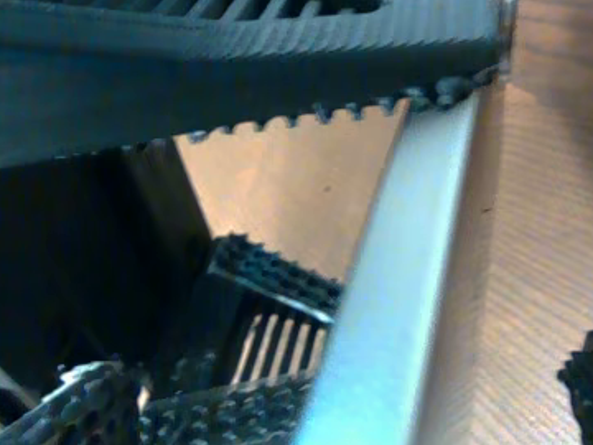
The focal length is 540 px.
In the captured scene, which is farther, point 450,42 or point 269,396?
point 269,396

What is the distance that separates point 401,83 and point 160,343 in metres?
0.11

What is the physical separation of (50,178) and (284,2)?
0.06 m

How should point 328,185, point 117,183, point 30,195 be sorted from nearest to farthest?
point 30,195
point 117,183
point 328,185

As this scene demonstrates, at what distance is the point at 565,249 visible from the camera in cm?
20.6

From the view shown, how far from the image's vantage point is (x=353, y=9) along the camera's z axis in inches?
2.73

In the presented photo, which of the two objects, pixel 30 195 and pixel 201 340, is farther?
pixel 201 340

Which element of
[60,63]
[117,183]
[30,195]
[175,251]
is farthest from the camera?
[175,251]

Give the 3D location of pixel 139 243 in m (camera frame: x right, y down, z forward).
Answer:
(-0.038, 0.005, 0.133)

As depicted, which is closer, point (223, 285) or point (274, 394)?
point (274, 394)

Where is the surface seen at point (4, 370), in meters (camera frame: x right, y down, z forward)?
(-0.048, 0.024, 0.093)

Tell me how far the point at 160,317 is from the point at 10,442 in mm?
77

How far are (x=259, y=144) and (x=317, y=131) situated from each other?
117mm

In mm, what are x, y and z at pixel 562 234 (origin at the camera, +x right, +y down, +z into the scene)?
(108, 5, 209)

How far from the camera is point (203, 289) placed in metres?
0.15

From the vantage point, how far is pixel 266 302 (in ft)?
0.49

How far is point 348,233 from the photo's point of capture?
0.35 meters

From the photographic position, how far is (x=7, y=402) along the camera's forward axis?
112 mm

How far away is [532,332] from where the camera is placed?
0.21 metres

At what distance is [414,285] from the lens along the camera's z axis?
5.5 cm

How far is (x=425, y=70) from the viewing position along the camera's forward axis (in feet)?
0.20

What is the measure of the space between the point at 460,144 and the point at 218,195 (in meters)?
0.55

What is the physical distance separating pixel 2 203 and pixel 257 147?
450 millimetres
